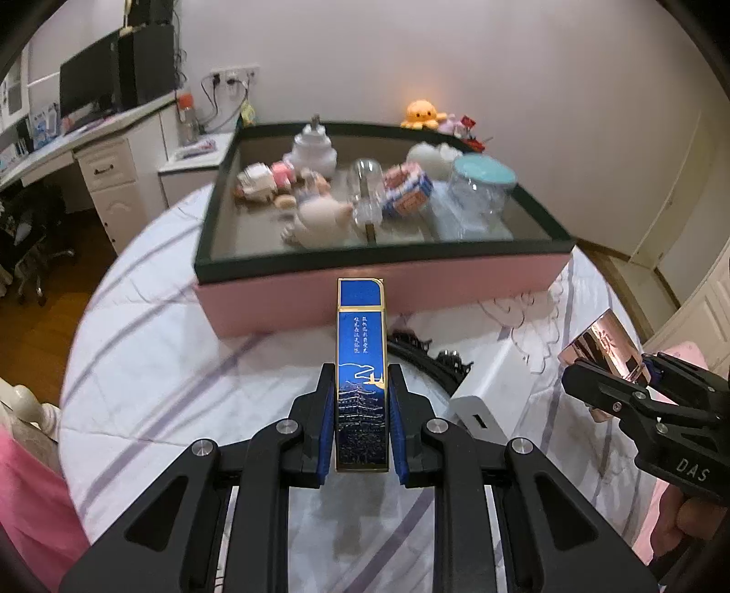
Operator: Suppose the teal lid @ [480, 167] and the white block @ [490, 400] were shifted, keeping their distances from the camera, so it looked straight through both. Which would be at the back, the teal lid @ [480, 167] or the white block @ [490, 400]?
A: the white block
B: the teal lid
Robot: B
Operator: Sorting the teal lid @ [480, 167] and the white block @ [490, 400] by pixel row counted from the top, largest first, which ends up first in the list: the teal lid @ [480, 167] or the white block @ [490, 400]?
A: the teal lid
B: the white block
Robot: B
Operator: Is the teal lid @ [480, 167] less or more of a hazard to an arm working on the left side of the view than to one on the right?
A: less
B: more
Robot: A
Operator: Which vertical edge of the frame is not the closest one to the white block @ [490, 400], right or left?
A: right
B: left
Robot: B
